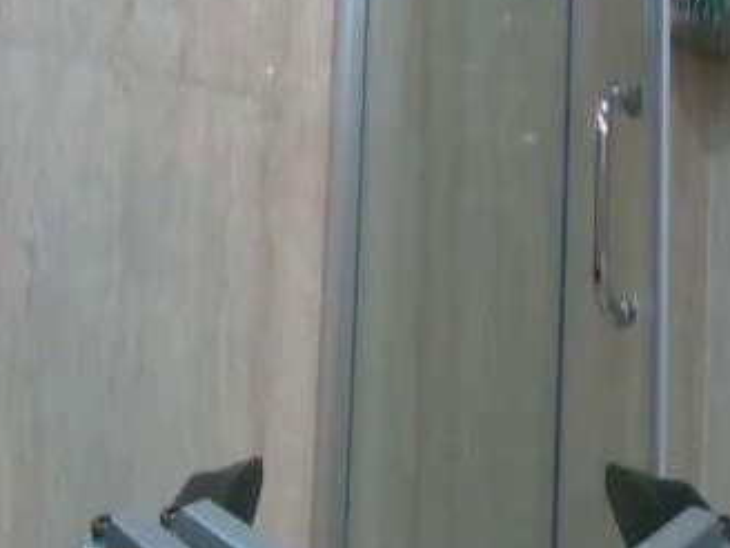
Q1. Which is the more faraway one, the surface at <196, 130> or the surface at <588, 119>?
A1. surface at <196, 130>

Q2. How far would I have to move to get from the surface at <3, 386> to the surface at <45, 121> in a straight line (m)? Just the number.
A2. 0.217

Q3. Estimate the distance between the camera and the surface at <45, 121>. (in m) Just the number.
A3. 0.803

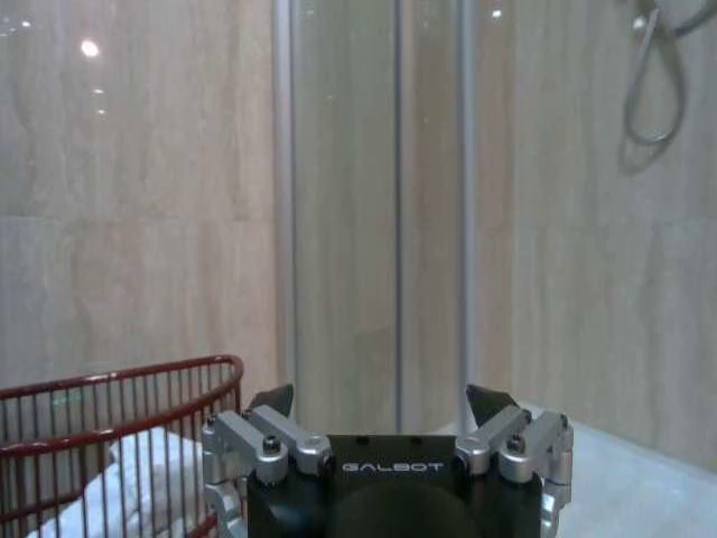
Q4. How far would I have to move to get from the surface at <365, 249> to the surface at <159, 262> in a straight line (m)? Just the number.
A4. 0.406

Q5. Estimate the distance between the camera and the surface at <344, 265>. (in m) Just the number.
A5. 0.630

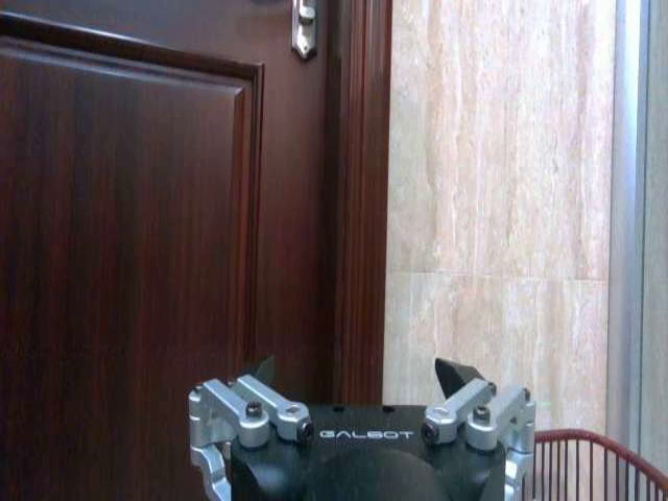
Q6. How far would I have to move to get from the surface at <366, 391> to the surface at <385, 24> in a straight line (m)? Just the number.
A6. 0.428

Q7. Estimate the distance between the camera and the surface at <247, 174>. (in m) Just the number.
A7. 0.591

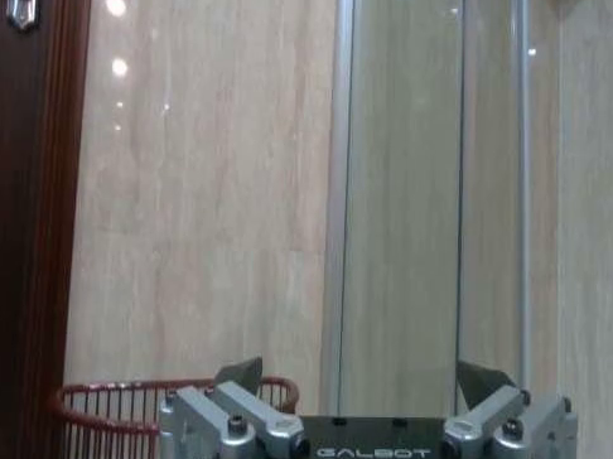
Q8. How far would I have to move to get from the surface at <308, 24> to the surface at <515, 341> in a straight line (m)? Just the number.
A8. 0.698

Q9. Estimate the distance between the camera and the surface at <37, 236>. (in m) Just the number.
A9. 0.737

